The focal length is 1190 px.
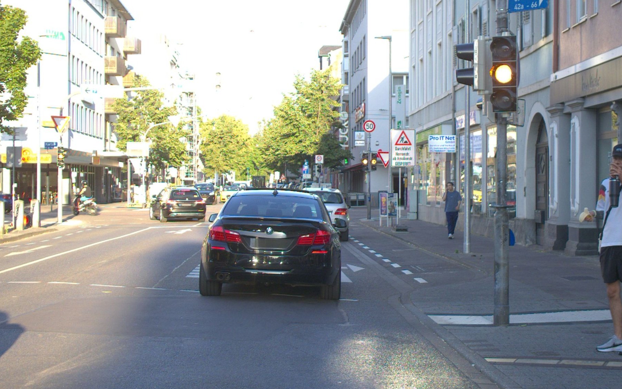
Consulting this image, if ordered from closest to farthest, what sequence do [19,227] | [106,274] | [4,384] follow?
[4,384]
[106,274]
[19,227]

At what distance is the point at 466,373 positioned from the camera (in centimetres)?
957

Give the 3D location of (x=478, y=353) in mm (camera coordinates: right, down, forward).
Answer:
(1514, 1425, 10746)

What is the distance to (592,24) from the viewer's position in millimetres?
24608

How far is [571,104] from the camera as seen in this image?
2603cm

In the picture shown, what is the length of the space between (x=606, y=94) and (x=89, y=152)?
5264 centimetres

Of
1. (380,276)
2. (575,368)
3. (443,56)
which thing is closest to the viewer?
(575,368)

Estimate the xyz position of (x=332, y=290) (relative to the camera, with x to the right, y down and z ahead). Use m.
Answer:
(0.28, 1.23, 15.35)

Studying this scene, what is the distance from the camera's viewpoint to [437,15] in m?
50.4

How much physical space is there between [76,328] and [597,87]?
48.6ft

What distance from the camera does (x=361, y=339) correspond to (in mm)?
11786

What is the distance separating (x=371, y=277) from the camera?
20716 mm

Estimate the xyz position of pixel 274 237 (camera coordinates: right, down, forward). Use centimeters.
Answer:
(-45, 53, 1475)

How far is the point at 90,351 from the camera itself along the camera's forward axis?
10446mm

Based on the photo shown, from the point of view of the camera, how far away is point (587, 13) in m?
25.3

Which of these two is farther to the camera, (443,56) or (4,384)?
(443,56)

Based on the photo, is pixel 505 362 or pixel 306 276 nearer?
pixel 505 362

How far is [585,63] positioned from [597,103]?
1363mm

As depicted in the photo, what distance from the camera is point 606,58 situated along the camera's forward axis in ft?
75.9

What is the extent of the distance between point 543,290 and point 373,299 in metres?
2.51

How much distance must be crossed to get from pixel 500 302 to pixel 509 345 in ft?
14.7

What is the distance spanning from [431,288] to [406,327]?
4.77m

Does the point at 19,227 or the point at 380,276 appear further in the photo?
the point at 19,227
